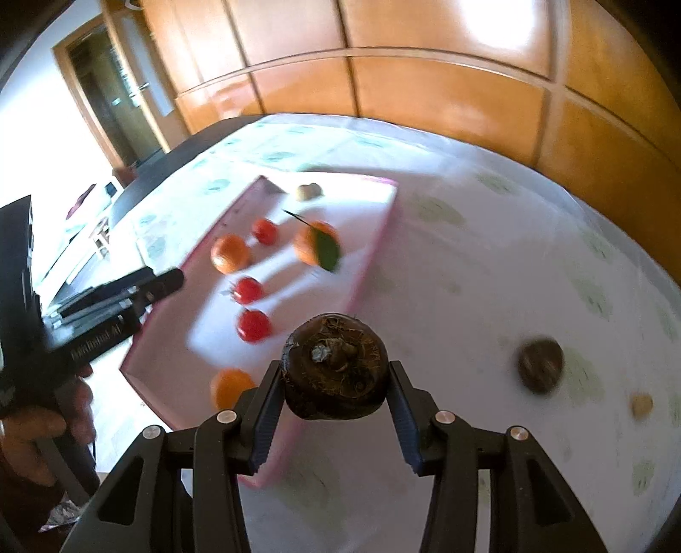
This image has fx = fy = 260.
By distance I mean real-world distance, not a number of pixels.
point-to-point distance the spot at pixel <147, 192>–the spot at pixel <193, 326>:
0.522 m
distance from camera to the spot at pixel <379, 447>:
0.157 m
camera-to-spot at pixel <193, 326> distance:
0.235 m
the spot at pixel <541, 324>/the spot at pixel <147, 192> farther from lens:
the spot at pixel <147, 192>
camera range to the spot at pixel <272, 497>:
0.145 m
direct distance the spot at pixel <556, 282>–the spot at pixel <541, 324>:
0.060 m
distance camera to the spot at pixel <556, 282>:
0.196 m
